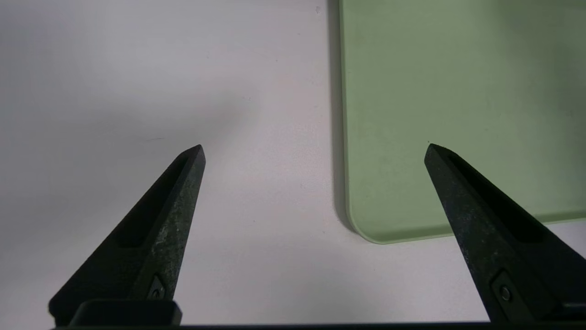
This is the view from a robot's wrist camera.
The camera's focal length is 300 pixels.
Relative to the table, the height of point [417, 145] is 0 centimeters.
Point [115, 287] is 16 centimeters above the table.
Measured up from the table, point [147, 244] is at 15 centimeters.
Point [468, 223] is 16 centimeters above the table.
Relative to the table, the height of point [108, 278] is 16 centimeters.
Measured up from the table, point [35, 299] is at 0 centimeters.
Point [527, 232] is 17 centimeters above the table.
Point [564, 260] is 18 centimeters above the table.
